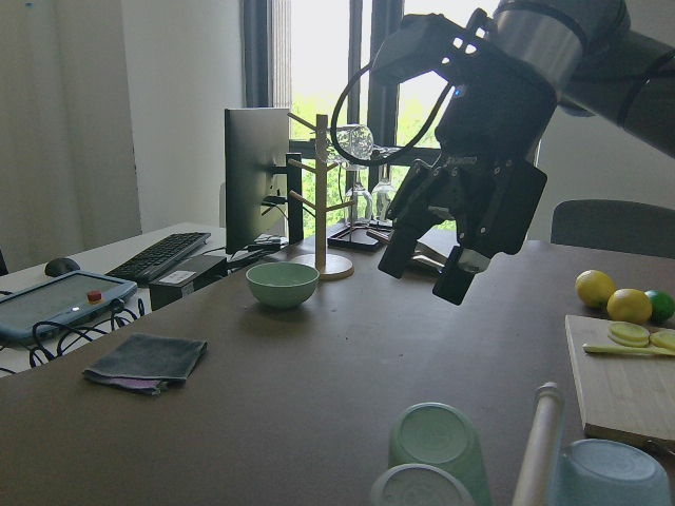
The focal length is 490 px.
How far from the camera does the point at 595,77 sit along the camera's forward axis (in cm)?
41.3

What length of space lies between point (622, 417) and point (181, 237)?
48.13 inches

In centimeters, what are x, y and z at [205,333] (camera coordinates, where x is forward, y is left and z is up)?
(75.5, 20.4, -12.0)

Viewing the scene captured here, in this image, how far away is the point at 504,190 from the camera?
0.36m

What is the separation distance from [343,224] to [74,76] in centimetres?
164.4

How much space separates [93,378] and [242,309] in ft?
0.87

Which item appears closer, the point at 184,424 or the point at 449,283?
the point at 449,283

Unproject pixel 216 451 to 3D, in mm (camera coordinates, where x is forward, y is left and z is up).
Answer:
(511, 126, -204)

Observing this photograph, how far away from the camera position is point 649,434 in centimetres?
51.9

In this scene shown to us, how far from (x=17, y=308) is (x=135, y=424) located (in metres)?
0.54

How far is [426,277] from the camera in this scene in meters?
0.99

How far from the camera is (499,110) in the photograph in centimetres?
36.9

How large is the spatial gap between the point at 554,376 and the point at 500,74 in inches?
17.44

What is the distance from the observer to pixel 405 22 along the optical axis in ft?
1.23

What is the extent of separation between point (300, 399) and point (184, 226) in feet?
3.91

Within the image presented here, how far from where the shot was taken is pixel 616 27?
38.7 cm

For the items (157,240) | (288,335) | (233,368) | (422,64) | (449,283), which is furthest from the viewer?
(157,240)

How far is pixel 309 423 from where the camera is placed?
1.824ft

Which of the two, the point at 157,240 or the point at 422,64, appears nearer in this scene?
the point at 422,64

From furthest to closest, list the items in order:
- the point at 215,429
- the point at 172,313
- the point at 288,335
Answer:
the point at 172,313, the point at 288,335, the point at 215,429

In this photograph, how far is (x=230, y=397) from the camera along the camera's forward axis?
0.60 meters

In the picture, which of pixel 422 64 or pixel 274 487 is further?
pixel 274 487

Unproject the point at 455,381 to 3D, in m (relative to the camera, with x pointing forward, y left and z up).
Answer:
(0.640, -0.153, -0.163)
